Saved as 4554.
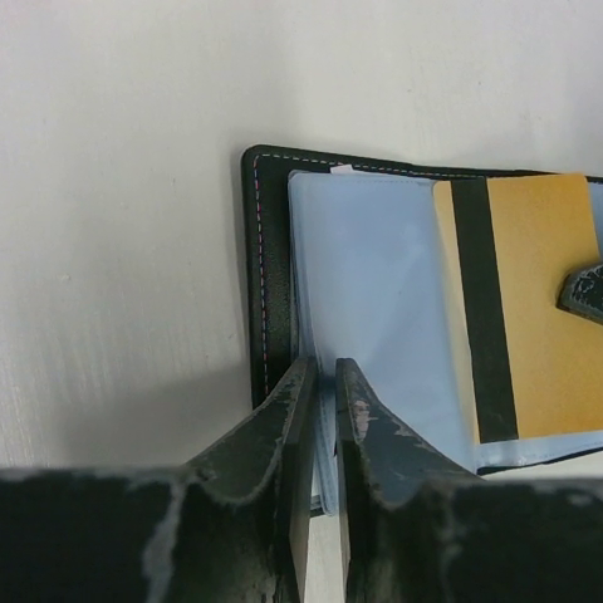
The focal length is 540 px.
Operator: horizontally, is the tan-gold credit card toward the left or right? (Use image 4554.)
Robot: Right.
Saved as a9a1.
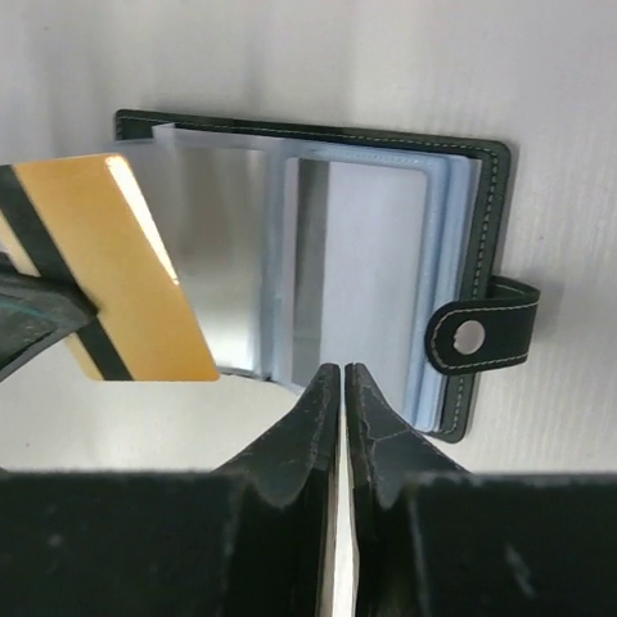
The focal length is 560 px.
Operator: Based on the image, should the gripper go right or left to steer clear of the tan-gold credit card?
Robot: Right.
